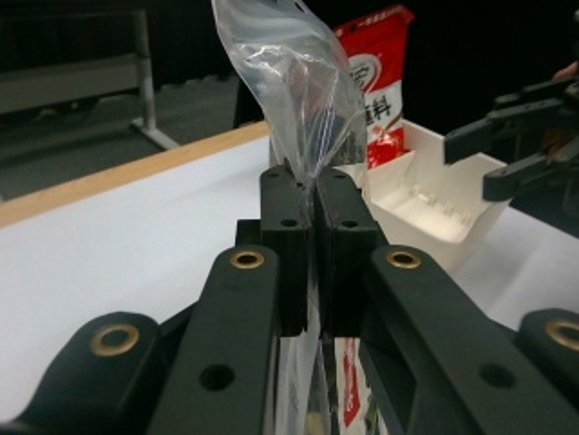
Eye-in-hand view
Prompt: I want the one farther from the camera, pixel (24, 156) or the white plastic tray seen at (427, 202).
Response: Probably pixel (24, 156).

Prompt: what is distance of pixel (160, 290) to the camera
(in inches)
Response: Maybe 14 in.

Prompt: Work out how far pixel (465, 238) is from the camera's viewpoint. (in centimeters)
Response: I'd estimate 39 cm.

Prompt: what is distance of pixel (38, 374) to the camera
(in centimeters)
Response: Roughly 29 cm from the viewpoint.

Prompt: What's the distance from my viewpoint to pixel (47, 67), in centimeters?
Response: 155 cm from the camera.

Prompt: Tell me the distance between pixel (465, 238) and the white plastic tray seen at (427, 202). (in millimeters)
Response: Around 155 mm.

